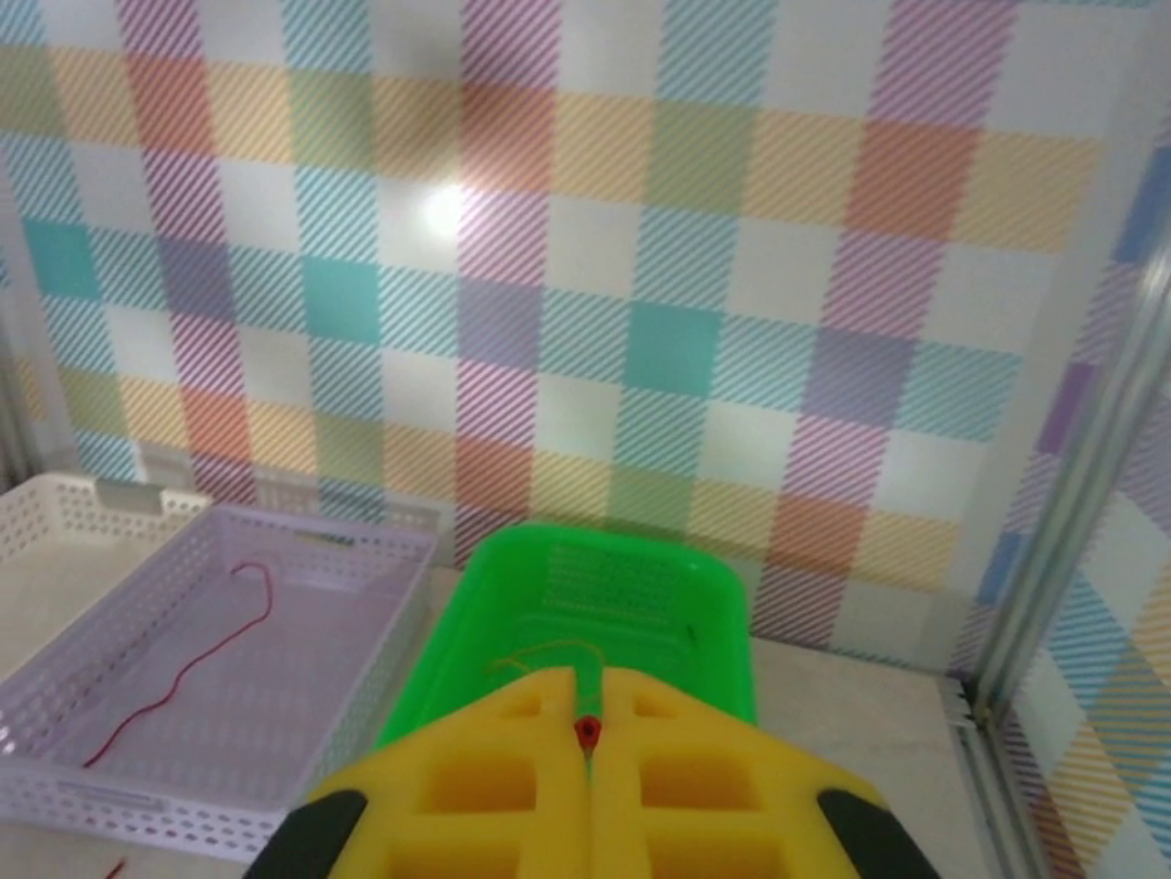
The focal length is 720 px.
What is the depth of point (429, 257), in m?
0.716
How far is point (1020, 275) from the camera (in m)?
0.606
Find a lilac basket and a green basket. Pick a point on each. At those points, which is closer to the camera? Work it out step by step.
Lilac basket: at (205, 773), depth ≈ 56.9 cm
Green basket: at (551, 596), depth ≈ 77.2 cm
Comparison: 56.9 < 77.2
Closer: lilac basket
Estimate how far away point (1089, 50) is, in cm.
53.4
